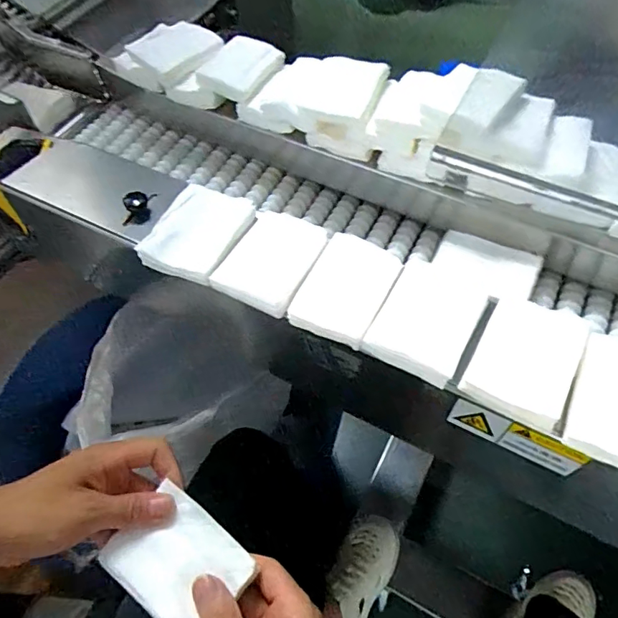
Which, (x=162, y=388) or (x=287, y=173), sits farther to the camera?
(x=162, y=388)

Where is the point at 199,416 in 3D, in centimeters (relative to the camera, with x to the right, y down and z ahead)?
(-15.0, 14.8, 68.4)

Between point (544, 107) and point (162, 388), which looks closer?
point (544, 107)

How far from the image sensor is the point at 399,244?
56.8 centimetres

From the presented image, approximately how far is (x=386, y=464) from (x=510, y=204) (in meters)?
0.771

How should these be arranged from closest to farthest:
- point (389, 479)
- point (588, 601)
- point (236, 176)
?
point (236, 176), point (588, 601), point (389, 479)

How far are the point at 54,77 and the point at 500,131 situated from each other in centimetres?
65.6

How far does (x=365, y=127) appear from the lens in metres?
0.509

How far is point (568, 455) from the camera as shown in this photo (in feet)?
1.263

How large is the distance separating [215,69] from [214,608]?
1.782ft

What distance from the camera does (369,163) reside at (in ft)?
1.782

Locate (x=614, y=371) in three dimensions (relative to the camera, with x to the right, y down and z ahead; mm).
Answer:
(237, 49, 387)

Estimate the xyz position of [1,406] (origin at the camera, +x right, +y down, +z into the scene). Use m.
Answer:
(-0.654, 0.206, 1.060)

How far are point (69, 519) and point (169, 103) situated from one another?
501 mm

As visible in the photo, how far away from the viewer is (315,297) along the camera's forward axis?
42.0 centimetres

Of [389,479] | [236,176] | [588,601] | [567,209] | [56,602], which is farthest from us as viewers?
[389,479]

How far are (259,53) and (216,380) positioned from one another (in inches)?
22.94

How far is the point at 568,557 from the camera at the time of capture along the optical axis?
1.057m

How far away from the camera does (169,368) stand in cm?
94.0

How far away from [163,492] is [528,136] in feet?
1.517

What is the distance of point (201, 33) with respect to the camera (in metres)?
0.621

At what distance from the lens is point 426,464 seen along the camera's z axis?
1108mm

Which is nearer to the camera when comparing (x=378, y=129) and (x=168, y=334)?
(x=378, y=129)
